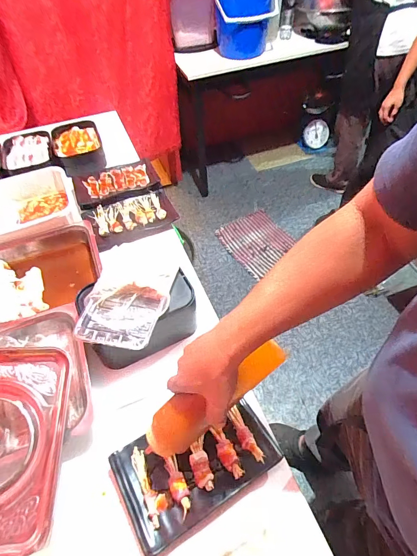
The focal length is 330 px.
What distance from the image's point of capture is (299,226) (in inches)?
80.63

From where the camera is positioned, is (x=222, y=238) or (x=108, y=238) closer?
(x=108, y=238)

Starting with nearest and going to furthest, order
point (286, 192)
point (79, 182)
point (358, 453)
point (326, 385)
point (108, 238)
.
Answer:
1. point (358, 453)
2. point (108, 238)
3. point (79, 182)
4. point (326, 385)
5. point (286, 192)

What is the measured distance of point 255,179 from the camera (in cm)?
234.9

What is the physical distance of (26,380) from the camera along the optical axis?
0.587m

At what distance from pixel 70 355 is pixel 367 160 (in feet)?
5.609

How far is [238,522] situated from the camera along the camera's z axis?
1.635ft

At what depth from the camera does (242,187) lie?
7.555 ft

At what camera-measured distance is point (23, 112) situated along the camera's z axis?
1594 millimetres

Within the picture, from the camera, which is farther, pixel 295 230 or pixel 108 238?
pixel 295 230

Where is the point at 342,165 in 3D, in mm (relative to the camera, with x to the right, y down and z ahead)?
(848, -706, 2101)

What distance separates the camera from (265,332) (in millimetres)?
399

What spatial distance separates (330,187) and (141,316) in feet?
6.540

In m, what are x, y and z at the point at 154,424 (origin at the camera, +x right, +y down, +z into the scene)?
(-0.080, 0.218, 0.495)

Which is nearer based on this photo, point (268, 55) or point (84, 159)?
point (84, 159)

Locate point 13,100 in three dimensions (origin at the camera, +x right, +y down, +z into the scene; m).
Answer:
(-0.899, -0.820, 1.538)

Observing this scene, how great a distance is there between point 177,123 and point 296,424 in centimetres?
168.4

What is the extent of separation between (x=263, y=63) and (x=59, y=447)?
1974 mm

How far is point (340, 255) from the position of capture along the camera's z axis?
0.366 metres

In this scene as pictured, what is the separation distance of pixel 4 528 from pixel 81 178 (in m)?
0.908

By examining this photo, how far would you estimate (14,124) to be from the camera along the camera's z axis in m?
1.583

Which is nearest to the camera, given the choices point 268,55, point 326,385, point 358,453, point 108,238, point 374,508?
point 374,508

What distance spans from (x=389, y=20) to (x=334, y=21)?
1.638ft
